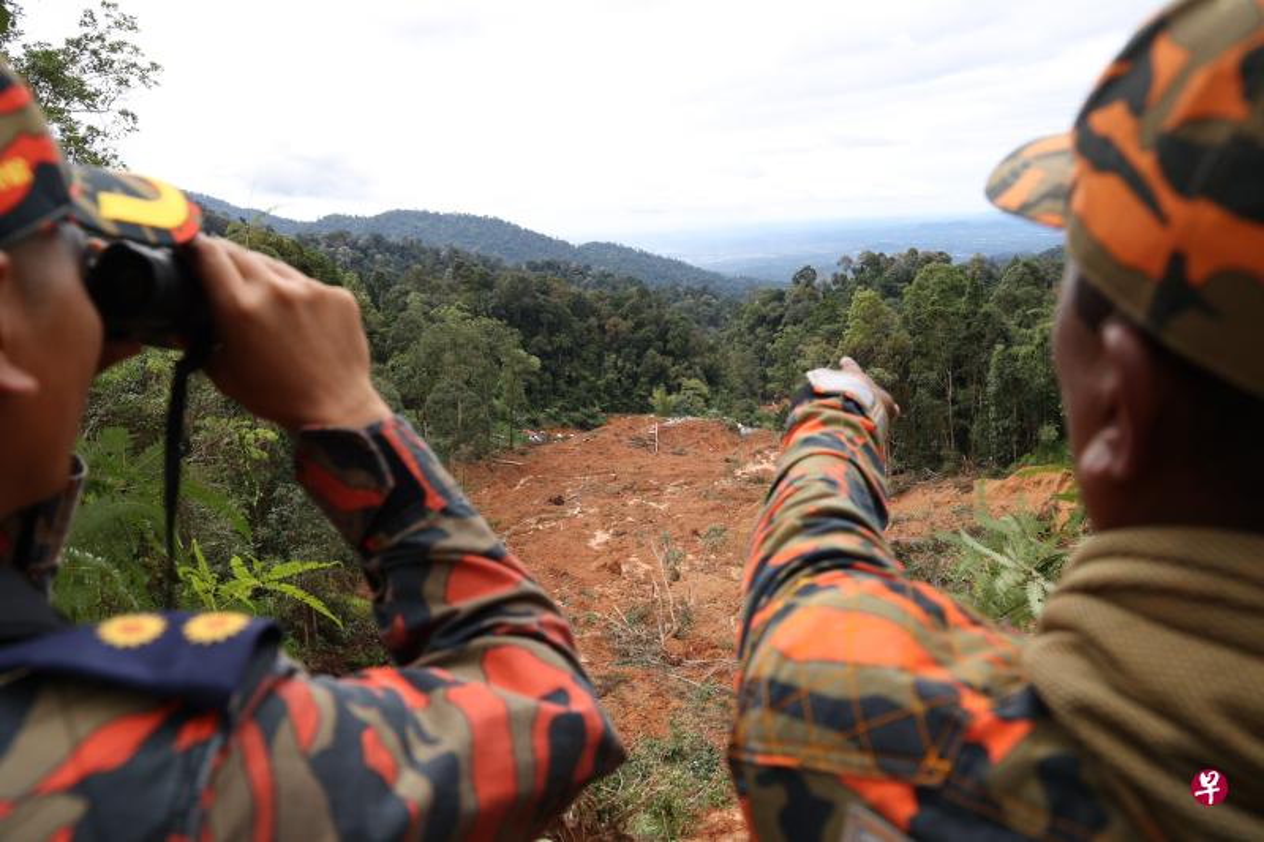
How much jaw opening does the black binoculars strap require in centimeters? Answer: 1.6 cm
